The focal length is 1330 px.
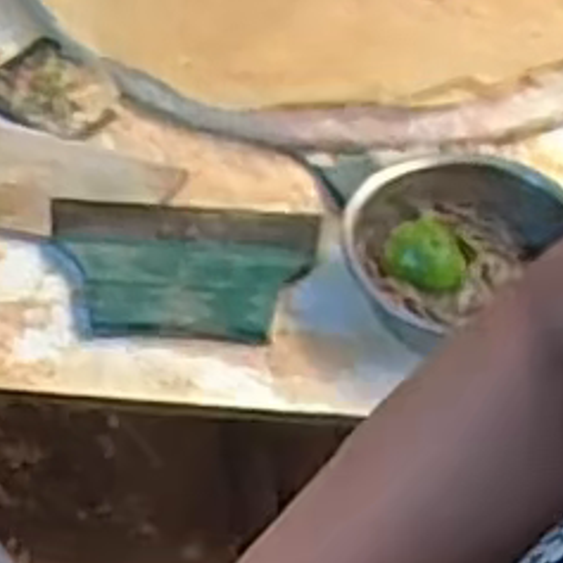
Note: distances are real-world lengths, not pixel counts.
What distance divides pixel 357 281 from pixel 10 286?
0.793ft

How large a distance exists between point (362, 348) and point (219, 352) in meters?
0.098

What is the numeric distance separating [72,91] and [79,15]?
76mm

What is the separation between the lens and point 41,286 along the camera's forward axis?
3.012ft

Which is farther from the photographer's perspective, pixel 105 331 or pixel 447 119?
pixel 447 119

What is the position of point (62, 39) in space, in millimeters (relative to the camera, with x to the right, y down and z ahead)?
(-181, -201, 1092)

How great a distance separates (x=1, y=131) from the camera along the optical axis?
1013 millimetres

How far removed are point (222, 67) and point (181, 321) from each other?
267mm

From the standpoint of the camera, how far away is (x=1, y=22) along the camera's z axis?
1110 mm

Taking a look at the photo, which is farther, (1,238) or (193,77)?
(193,77)

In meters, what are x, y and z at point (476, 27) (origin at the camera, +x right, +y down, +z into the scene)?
(0.158, -0.208, 1.111)

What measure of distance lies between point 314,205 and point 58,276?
0.649 feet

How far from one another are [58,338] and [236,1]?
0.363m

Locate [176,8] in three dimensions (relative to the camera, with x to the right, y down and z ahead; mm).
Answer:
(-86, -225, 1093)

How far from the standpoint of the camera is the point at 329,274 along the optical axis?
939 millimetres

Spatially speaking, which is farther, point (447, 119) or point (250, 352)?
point (447, 119)

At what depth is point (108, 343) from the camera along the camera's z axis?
2.896 feet

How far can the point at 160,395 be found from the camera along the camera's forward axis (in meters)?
0.869

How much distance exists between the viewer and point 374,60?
1.081m

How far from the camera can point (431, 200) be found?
0.958m

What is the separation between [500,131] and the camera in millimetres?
1028
